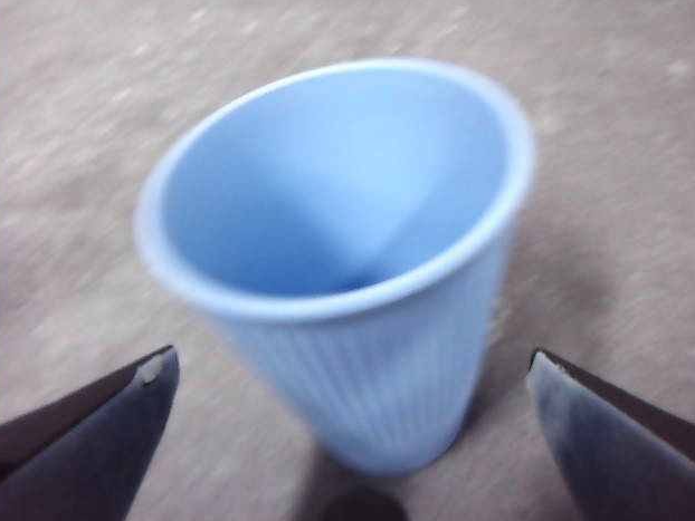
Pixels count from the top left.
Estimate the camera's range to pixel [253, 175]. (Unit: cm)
13.1 cm
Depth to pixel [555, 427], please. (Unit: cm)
11.8 cm
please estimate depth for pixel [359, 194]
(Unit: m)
0.142 m
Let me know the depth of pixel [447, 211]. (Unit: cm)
12.6 cm
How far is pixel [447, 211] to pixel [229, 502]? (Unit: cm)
12.2 cm
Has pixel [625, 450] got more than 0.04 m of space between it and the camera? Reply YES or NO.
YES
